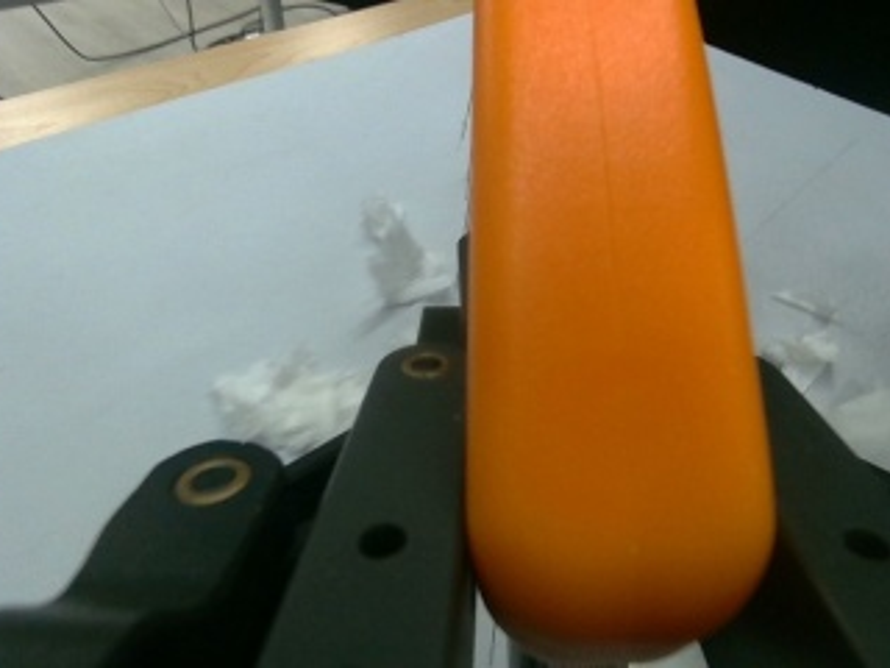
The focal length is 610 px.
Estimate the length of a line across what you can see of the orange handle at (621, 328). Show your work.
Real size: about 3.1 cm
Edge pixels: (471, 328), (746, 328)
Size in the image = 746 - 471 = 275 px
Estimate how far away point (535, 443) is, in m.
0.06
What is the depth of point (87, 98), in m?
0.39
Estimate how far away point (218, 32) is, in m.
1.83
